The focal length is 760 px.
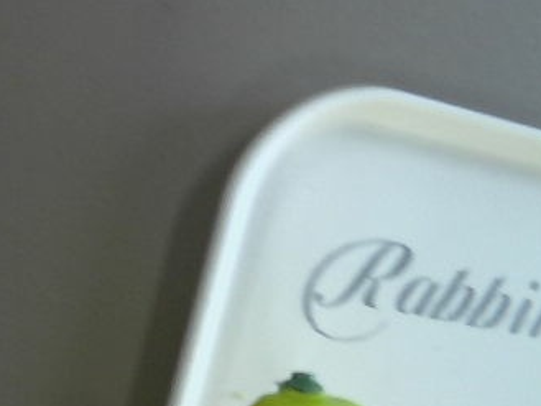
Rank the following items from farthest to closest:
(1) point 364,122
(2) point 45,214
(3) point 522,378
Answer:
(3) point 522,378
(1) point 364,122
(2) point 45,214

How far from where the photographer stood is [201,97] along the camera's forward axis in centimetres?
19.4

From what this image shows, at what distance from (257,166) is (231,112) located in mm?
16

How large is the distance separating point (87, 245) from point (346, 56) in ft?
0.275

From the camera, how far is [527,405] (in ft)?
0.747

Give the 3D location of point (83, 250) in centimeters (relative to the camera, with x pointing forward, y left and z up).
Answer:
(18.7, 4.7, -1.2)

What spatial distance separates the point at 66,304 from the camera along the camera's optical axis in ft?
0.612

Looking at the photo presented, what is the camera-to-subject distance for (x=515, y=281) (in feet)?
0.732

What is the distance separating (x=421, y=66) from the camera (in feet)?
0.698

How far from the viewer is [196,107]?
194 millimetres

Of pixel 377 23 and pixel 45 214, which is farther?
pixel 377 23

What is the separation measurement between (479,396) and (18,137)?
0.146 meters

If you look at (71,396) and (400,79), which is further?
(400,79)

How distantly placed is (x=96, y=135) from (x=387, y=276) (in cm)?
8.7

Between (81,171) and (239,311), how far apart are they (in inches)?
2.13

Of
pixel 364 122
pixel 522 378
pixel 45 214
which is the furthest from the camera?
pixel 522 378

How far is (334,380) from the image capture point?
20.7cm

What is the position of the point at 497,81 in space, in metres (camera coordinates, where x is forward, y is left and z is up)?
(0.221, -0.064, 0.034)

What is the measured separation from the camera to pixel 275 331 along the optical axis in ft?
0.661

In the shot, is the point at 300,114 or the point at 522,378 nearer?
the point at 300,114

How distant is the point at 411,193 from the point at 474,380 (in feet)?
0.190

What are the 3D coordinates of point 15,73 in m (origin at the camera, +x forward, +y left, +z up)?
(0.179, 0.061, 0.031)

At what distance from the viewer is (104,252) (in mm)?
189
